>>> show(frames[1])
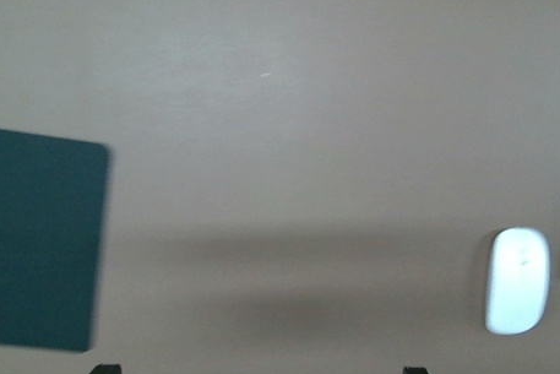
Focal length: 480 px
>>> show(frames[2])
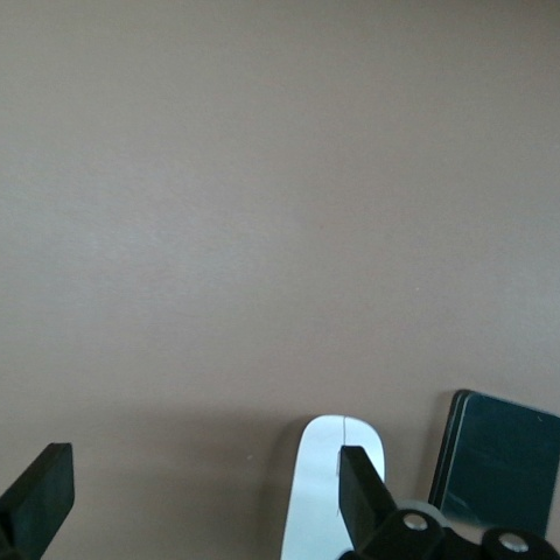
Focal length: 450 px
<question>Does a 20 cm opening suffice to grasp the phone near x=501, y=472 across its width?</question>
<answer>Yes.</answer>
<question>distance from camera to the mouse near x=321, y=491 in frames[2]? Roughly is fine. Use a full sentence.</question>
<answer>The photo places the mouse near x=321, y=491 in frames[2] at a depth of 28 cm.</answer>
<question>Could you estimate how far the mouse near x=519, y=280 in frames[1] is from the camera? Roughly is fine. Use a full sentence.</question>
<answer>Looking through the camera, the mouse near x=519, y=280 in frames[1] is about 49 cm away.</answer>
